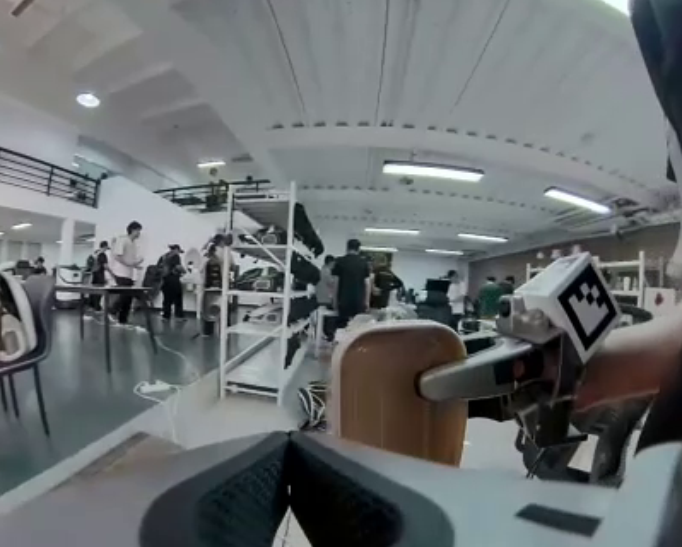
Give the depth of the container at 399,388 relative to the camera. I need it in metres.
0.21 m, roughly.

Let me know the depth of the spot at pixel 375,163. I need it in metres.
Close to 3.55 m.

What's farther from the viewpoint: the spot at pixel 472,103 or the spot at pixel 346,373?
Looks like the spot at pixel 472,103.

Please tell me the depth of the spot at pixel 233,125 as seen from the camera. I need it in metres.
About 2.22 m from the camera.

Quick one: depth of the spot at pixel 494,339, in metres?
Roughly 0.24 m.

Would you say the spot at pixel 50,356 sits under 0.8 m away from the camera?
no

Could you work out the distance between the container at 399,388 and the spot at pixel 472,103, in metres?
It comes to 2.87 m.

Range to the spot at pixel 327,152, in metres?
3.29 m, roughly.

